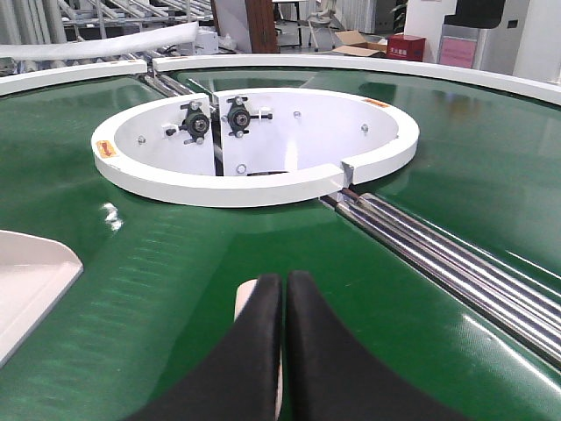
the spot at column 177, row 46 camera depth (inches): 76
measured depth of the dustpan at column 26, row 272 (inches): 20
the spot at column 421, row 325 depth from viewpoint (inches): 17
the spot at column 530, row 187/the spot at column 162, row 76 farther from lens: spot at column 162, row 76
